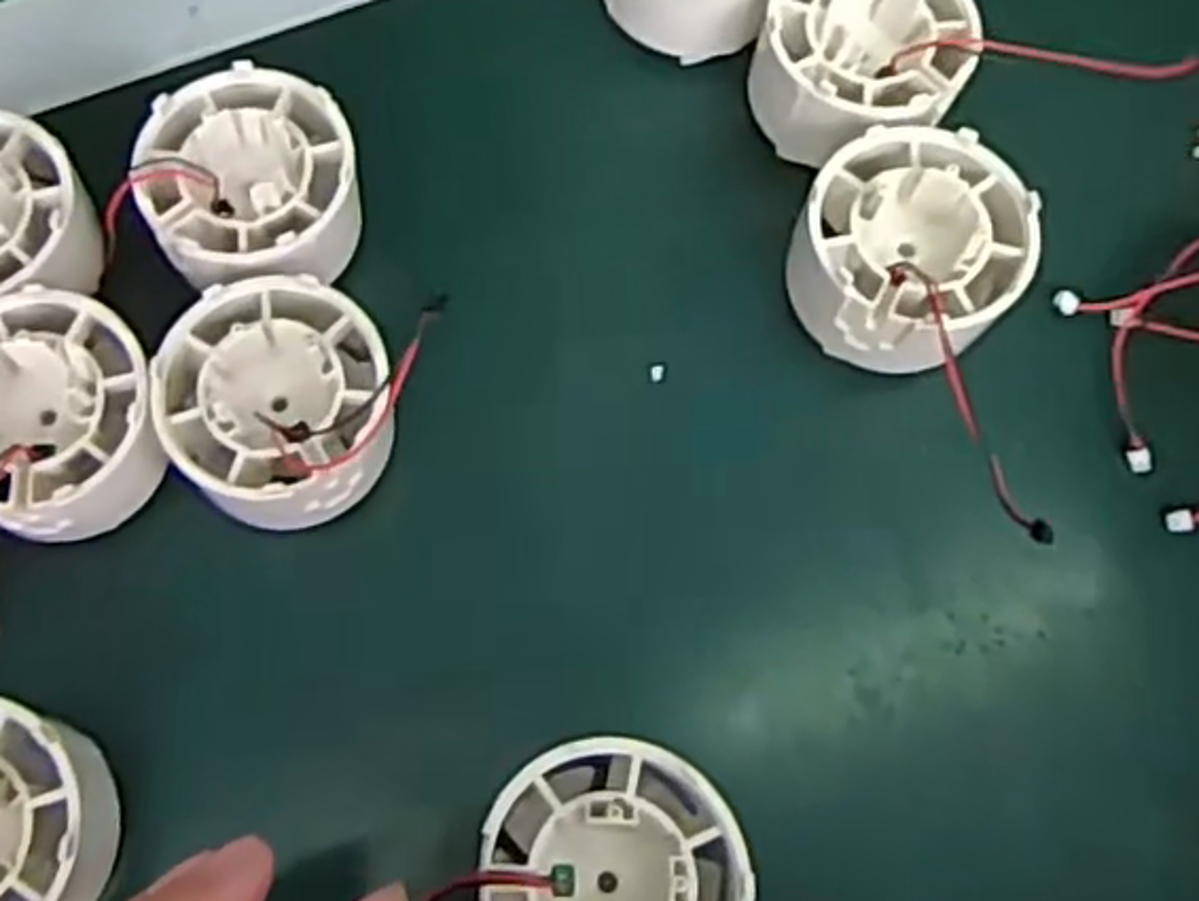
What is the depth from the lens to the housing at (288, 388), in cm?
29.6
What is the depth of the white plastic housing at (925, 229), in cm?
30.7
